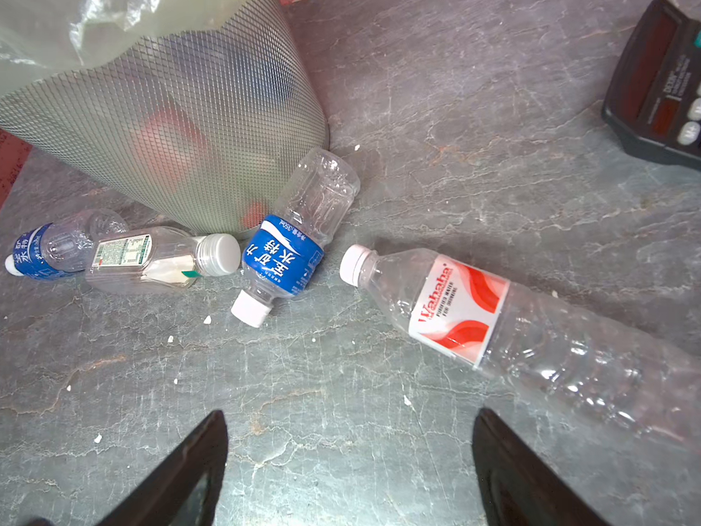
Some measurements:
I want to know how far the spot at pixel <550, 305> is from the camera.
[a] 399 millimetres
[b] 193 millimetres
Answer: b
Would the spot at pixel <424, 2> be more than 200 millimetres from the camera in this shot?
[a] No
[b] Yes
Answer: b
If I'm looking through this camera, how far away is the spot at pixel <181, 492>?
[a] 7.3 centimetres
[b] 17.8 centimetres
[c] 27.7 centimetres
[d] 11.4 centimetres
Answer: a
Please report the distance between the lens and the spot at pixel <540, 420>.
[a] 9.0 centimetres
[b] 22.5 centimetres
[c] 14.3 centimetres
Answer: b
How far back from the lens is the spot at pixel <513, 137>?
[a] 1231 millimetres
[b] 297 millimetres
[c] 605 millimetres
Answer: b
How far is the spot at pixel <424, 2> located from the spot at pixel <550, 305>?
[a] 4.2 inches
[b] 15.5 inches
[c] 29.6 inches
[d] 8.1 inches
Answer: b
